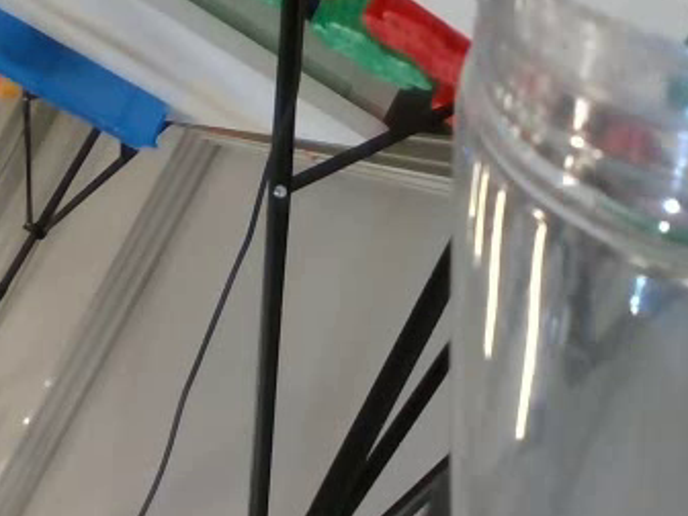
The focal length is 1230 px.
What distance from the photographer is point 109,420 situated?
300.3cm

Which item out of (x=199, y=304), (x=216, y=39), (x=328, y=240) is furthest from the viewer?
(x=199, y=304)

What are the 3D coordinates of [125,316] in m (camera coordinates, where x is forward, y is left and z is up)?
(3.290, 0.573, -0.155)

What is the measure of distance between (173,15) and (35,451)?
2.325 m

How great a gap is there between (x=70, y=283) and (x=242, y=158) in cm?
104.1

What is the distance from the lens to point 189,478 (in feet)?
7.810

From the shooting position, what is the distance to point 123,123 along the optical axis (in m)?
2.261

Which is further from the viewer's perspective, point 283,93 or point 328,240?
point 328,240

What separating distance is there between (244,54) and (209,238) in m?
1.621

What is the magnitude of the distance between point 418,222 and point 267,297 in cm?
94.9

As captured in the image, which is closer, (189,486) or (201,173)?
(189,486)

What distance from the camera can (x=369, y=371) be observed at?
5.947 feet

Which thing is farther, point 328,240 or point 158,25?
point 328,240

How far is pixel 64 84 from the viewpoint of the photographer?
222.8 cm

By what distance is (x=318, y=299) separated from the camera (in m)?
2.091

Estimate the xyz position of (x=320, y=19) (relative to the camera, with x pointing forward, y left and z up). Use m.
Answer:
(1.236, 0.023, 0.235)

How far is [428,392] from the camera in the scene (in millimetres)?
1056

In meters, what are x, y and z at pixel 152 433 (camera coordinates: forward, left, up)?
(2.683, 0.413, -0.379)

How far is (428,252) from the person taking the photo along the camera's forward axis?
180.3 cm

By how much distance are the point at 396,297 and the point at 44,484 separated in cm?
176.5

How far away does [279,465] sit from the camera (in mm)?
1949

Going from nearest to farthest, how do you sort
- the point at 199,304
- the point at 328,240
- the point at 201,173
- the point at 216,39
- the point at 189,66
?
the point at 216,39, the point at 189,66, the point at 328,240, the point at 199,304, the point at 201,173

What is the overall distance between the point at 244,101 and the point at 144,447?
4.100 feet
